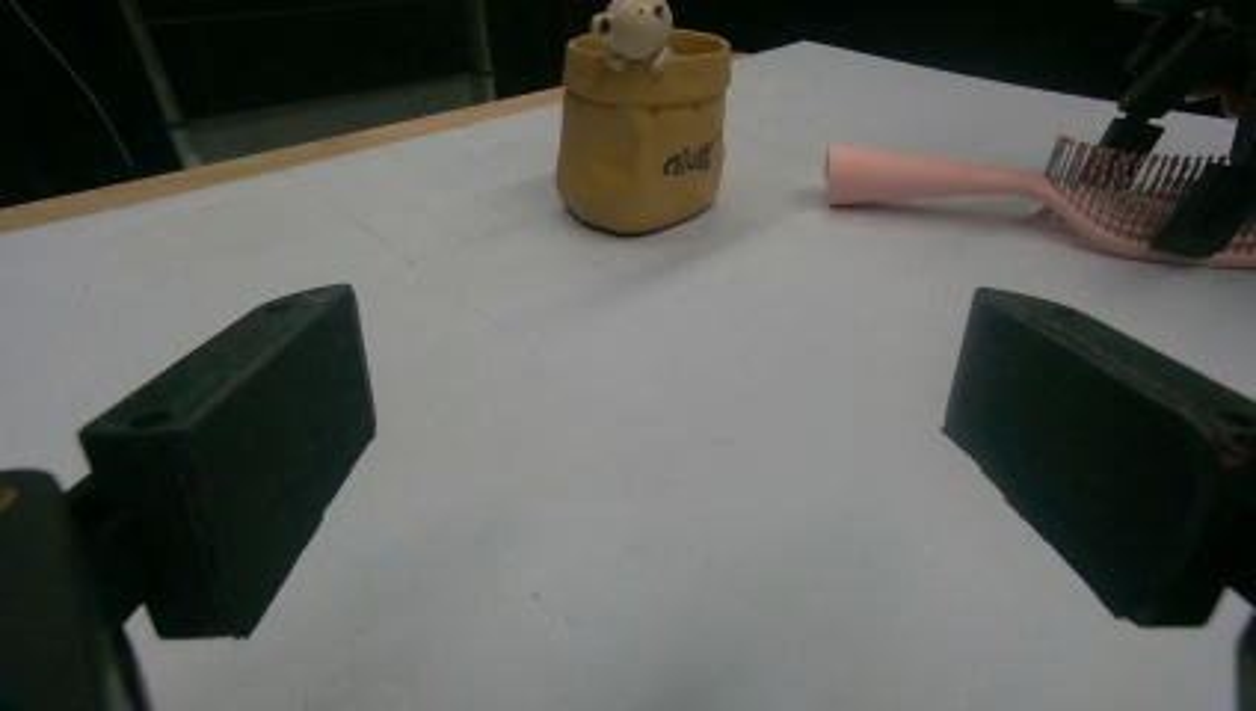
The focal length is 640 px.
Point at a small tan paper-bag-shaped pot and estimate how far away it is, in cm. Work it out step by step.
Position in the image: (644, 117)
Edge pixels: (636, 234), (648, 62)
Apparent size = sqrt((648 - 636)^2 + (234 - 62)^2) = 172 px
Real size ≈ 7.3 cm
Distance from the camera = focal length * real size / apparent size = 640 * 7.3 / 172 = 27.2 cm
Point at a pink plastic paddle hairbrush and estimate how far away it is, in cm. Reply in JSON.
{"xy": [1109, 191], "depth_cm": 31.0}
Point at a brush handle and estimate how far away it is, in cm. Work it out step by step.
Position in the image: (869, 176)
Edge pixels: (827, 174), (1032, 174)
Apparent size = 1032 - 827 = 205 px
Real size ≈ 10.0 cm
Distance from the camera = focal length * real size / apparent size = 640 * 10.0 / 205 = 31.2 cm
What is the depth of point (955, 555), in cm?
16.1
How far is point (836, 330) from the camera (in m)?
0.24
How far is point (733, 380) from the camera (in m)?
0.22
